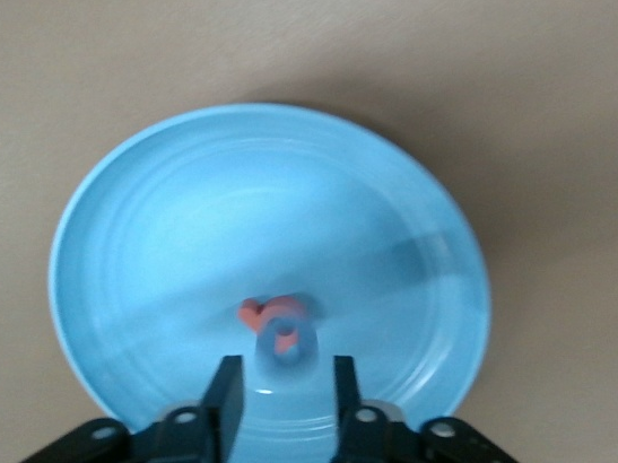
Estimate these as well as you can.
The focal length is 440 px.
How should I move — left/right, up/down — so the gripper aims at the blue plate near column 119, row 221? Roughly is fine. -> 8 centimetres to the left, 6 centimetres up
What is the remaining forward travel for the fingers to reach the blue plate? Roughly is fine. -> approx. 4 centimetres
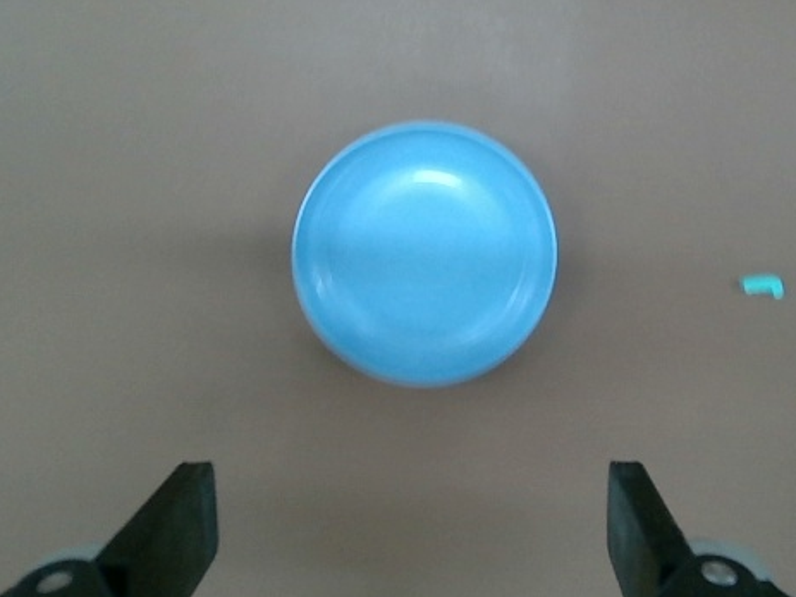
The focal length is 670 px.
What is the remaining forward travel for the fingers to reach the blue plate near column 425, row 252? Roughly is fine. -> approx. 35 centimetres
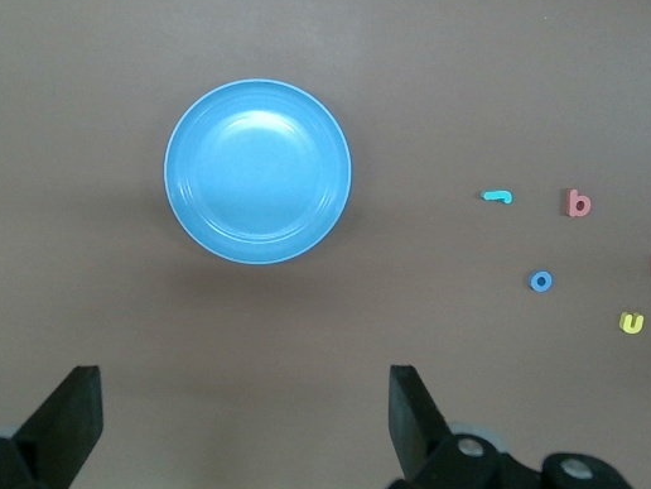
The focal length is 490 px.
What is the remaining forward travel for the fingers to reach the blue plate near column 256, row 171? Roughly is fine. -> approx. 38 centimetres
